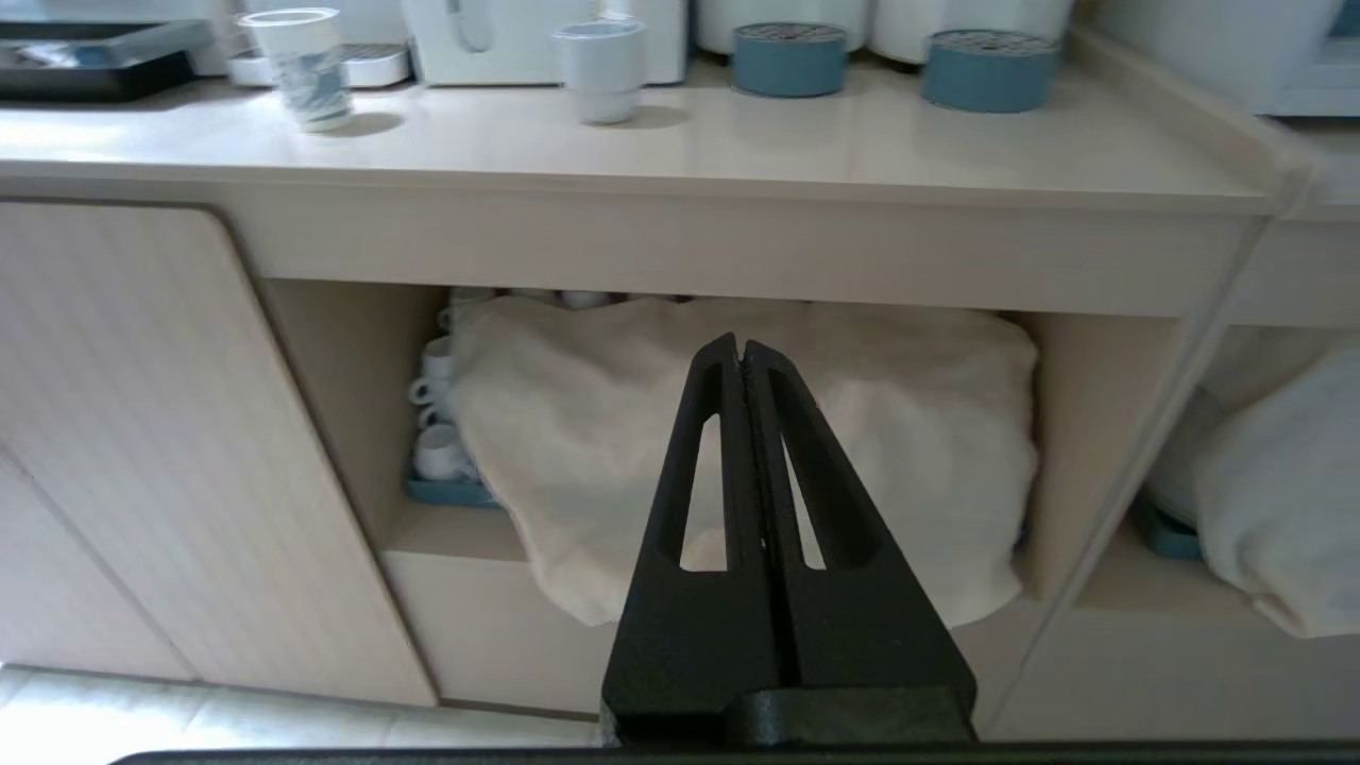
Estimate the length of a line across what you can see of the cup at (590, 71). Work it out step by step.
Actual size ≈ 7.4 cm
Edge pixels: (561, 71), (645, 71)
Size in the image = 645 - 561 = 84 px
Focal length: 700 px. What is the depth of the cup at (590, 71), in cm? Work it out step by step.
Depth = focal length · actual size / size in the image = 700 · 7.4 / 84 = 61.7 cm
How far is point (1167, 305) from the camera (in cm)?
55.8
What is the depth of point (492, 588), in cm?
89.4
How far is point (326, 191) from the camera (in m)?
0.57
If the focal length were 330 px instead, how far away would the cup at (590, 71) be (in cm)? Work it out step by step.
Depth = focal length · actual size / size in the image = 330 · 7.4 / 84 = 29.1 cm
